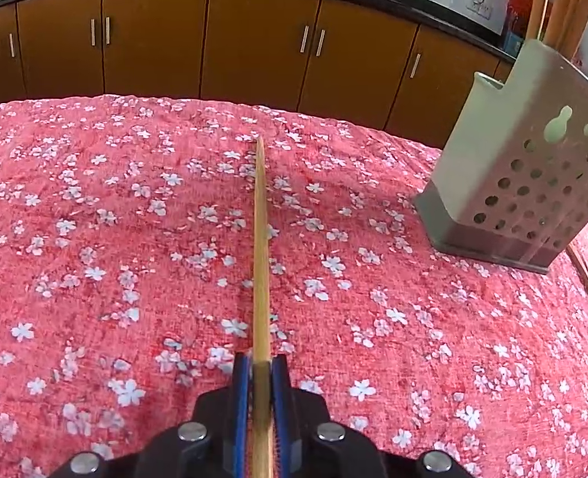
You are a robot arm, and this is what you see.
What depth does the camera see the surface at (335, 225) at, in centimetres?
Relative to the camera, the surface at (335, 225) sits at a depth of 19.9 centimetres.
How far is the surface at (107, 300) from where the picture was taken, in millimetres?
The surface at (107, 300) lies at roughly 129 millimetres from the camera.
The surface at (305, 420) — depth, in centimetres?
In camera coordinates, the surface at (305, 420) has a depth of 7.4 centimetres.
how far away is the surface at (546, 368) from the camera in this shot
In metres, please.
The camera sees the surface at (546, 368) at a depth of 0.157 metres.
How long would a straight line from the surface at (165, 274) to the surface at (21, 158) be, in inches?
The surface at (165, 274) and the surface at (21, 158) sit about 6.3 inches from each other.
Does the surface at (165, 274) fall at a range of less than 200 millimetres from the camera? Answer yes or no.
Yes.
